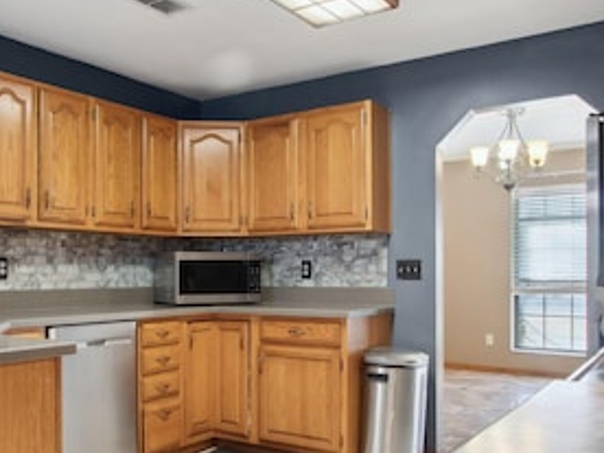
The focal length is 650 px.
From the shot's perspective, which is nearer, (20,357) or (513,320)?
(20,357)

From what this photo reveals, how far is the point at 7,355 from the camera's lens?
64.0 inches

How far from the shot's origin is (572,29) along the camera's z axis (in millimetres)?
3725

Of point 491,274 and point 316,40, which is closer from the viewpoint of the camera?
point 316,40

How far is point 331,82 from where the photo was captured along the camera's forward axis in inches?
175

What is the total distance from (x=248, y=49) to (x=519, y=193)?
4736 millimetres

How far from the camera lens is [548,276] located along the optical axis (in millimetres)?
7493

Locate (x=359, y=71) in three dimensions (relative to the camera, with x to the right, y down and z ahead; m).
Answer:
(0.34, -0.99, 4.35)

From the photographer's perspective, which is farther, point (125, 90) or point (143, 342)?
point (125, 90)

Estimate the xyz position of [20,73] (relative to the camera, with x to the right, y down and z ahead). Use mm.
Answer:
(-1611, -867, 3583)

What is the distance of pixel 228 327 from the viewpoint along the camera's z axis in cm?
395

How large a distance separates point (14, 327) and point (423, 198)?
2492mm

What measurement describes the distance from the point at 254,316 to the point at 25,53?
2018 millimetres

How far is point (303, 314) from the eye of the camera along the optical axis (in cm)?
368

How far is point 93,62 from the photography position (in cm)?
398

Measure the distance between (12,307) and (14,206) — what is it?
621 mm

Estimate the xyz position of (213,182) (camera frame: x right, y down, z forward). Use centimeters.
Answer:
(-61, -28, 431)

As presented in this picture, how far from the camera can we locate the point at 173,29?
3498mm

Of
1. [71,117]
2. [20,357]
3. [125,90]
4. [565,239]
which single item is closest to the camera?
[20,357]

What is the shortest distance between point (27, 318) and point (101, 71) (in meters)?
1.82

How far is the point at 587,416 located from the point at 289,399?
8.80 ft

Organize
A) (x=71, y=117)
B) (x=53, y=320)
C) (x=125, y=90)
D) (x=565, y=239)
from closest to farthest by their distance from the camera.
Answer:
(x=53, y=320) → (x=71, y=117) → (x=125, y=90) → (x=565, y=239)

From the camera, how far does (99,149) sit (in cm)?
370
